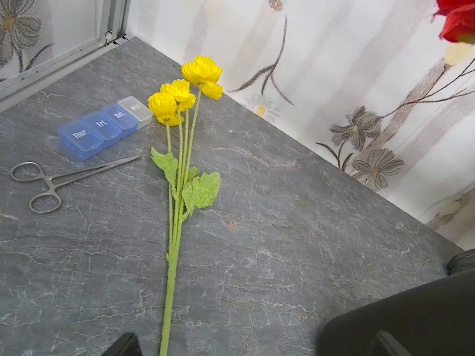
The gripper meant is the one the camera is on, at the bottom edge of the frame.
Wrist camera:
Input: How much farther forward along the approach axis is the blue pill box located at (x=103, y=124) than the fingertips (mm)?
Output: 262
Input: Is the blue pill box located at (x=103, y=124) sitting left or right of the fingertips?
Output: left
